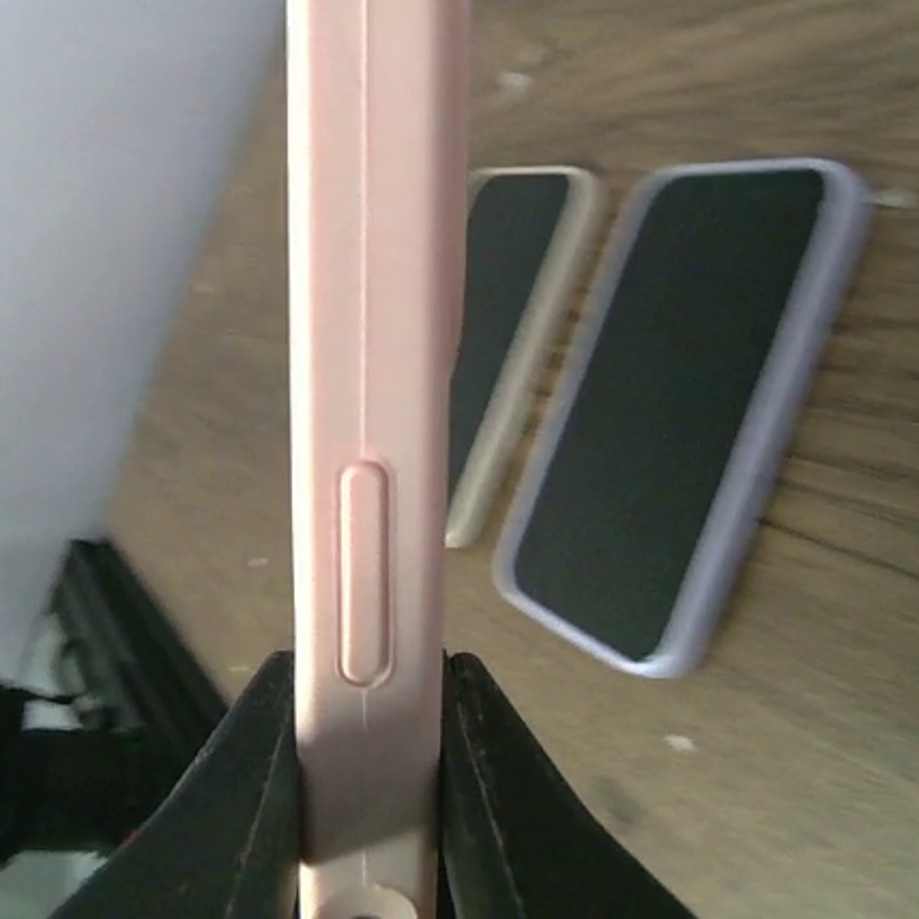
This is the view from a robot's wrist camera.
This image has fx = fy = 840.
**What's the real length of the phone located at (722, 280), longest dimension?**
15.2 centimetres

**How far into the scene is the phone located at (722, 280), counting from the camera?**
24.3 centimetres

